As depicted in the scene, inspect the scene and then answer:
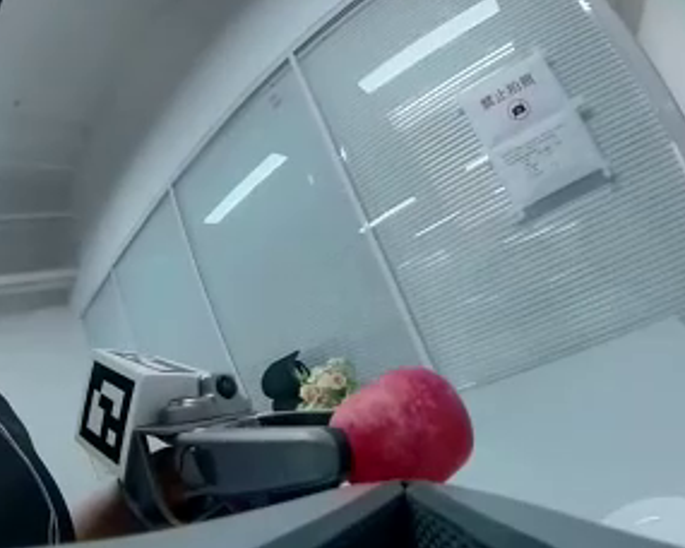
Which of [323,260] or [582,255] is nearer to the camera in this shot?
[582,255]

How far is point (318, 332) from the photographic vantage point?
5.433 feet

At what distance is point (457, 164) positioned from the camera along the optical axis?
1.221 m

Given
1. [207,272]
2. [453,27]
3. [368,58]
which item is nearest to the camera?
[453,27]

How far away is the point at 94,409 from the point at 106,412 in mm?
15

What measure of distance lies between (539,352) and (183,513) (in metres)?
1.183

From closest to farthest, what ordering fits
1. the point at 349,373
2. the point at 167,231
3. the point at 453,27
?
the point at 349,373
the point at 453,27
the point at 167,231

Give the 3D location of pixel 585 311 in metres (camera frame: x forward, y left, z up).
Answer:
(0.995, -0.775, -0.110)

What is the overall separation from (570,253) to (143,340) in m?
2.913

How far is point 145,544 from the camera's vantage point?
6.8 centimetres

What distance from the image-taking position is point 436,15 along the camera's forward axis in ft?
4.017

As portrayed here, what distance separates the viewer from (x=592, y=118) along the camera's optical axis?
37.21 inches

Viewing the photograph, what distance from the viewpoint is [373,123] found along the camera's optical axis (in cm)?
141.0

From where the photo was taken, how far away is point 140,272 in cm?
262.6

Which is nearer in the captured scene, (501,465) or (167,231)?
(501,465)

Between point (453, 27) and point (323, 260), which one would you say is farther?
point (323, 260)

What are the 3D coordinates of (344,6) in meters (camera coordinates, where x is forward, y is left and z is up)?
(1.421, 0.032, 1.161)

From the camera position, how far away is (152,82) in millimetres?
2433

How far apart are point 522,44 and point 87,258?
385.4 centimetres

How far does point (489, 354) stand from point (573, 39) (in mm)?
1141

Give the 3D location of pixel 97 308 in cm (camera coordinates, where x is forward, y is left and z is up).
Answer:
(328.2, 236.5, -28.7)

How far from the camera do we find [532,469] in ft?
1.667

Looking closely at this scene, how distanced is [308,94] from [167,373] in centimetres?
160.9
